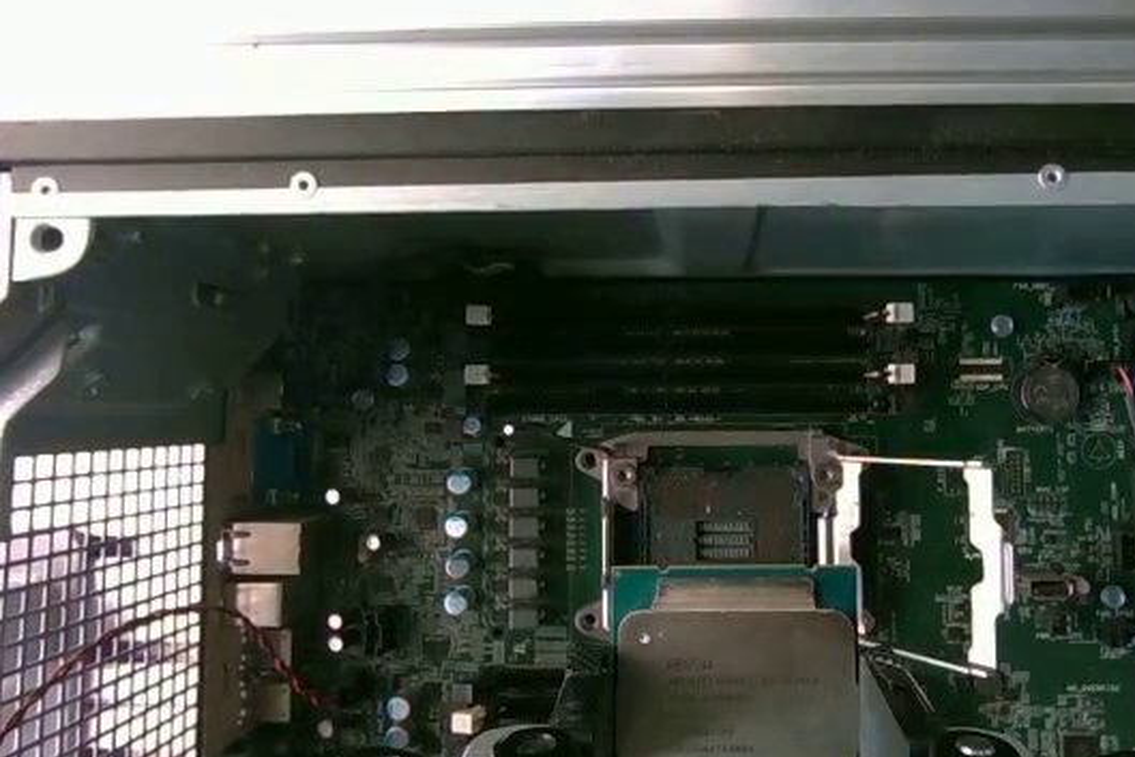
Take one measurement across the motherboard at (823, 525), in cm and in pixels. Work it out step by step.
Real span ≈ 28.2 cm
Edge pixels: (307, 519), (1131, 530)
Span in the image = √((1131 − 307)² + (530 − 519)²) = 824 px
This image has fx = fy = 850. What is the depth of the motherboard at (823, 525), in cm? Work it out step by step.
Depth = focal length × real span / span in the image = 850 × 28.2 / 824 = 29.1 cm
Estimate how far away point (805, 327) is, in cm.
29.9
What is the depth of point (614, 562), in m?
0.293
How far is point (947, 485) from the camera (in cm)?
29.6
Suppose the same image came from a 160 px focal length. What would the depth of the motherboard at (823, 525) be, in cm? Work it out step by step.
Depth = focal length × real span / span in the image = 160 × 28.2 / 824 = 5.5 cm
